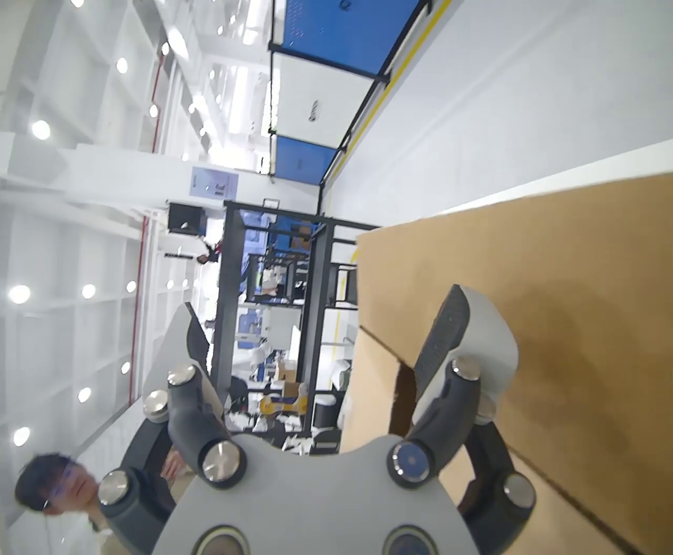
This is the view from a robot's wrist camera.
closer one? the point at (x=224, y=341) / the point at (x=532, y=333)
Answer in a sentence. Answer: Of the point at (x=224, y=341) and the point at (x=532, y=333), the lower depth value goes to the point at (x=532, y=333).
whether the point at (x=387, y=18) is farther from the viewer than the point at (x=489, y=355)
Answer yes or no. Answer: Yes
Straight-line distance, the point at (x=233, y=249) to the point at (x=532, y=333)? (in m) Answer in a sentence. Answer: The Euclidean distance from the point at (x=233, y=249) to the point at (x=532, y=333) measures 0.852 m.
